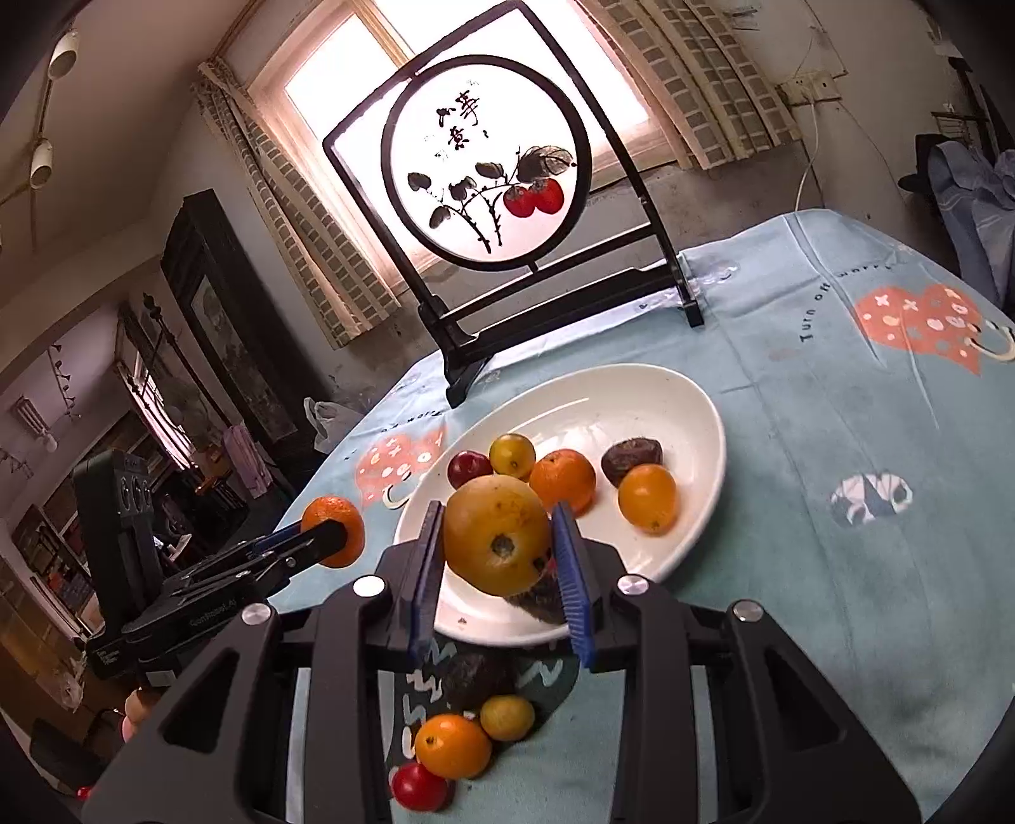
Do you know how wide the yellow-orange fruit at <495, 533> is? Say it as you would aloud. Three centimetres
Estimate the distance between the camera and the yellow fruit at <508, 717>. Say it as you would aloud. Fifteen centimetres
The orange fruit at <452, 745> vs the yellow-orange fruit at <495, 533>, which is nearer the lens? The yellow-orange fruit
what depth is the dark fruit at <476, 679> at
Say it as you would aloud. Sixteen centimetres
